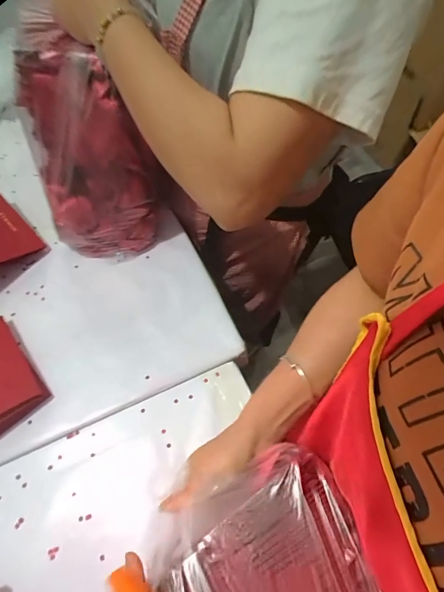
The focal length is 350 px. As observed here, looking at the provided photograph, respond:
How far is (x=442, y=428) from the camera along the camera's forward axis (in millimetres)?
134

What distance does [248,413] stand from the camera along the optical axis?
33.6 centimetres

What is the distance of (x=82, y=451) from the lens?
0.41 meters

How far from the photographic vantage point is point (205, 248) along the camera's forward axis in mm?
607

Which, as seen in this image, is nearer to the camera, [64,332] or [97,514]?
[97,514]

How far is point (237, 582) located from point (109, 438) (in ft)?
0.78

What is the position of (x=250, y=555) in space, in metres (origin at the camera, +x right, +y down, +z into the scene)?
(0.020, 0.183, 0.242)

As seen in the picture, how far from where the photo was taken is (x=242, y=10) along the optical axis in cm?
33.4

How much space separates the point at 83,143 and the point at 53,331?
0.810 feet

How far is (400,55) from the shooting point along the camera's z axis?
29.0cm

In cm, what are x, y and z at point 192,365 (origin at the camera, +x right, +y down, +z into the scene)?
(-3.9, 9.2, 46.1)

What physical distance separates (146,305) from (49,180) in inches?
8.15

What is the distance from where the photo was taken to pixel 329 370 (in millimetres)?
332

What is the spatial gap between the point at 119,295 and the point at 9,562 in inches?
12.98

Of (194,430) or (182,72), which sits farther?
(194,430)

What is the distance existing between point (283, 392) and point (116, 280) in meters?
0.32

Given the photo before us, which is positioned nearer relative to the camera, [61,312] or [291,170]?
[291,170]

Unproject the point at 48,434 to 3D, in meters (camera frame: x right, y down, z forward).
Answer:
(-0.211, 0.168, 0.423)

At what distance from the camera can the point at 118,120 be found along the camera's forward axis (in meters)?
0.41

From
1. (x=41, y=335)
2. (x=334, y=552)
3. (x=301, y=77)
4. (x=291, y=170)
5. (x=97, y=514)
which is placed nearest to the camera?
(x=334, y=552)

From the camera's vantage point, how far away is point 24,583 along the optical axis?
350 millimetres

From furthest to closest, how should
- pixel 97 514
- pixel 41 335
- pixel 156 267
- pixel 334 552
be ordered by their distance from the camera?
1. pixel 156 267
2. pixel 41 335
3. pixel 97 514
4. pixel 334 552

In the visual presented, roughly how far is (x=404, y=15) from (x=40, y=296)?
51.8 centimetres
